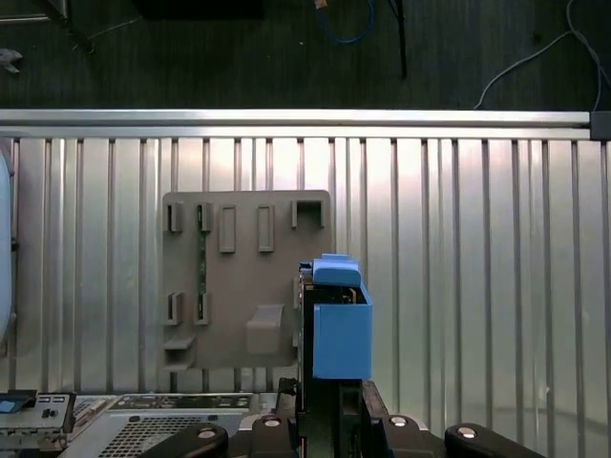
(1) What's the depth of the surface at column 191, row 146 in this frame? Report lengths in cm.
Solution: about 47.2 cm
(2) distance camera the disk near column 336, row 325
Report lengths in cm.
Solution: about 12.4 cm
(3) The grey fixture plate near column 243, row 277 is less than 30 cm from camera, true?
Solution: no
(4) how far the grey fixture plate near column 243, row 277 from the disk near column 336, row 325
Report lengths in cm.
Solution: about 35.0 cm
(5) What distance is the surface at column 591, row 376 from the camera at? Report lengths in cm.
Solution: about 48.2 cm
